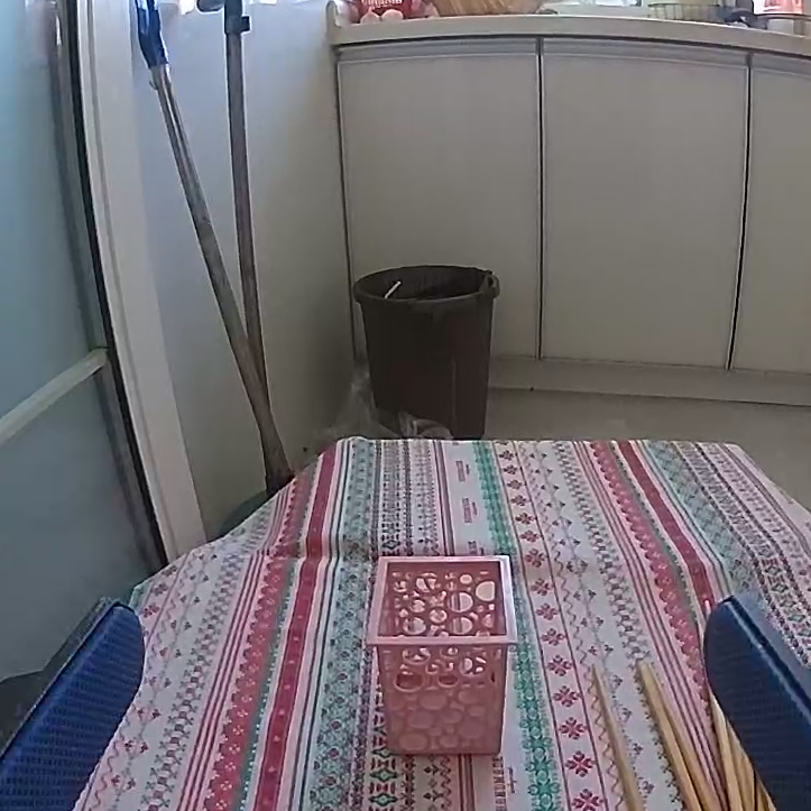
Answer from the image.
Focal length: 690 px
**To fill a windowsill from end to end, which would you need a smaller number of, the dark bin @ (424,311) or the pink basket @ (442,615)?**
the dark bin

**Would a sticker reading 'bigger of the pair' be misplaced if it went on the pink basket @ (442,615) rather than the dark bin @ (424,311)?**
yes

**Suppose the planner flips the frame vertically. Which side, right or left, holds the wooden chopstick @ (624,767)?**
right

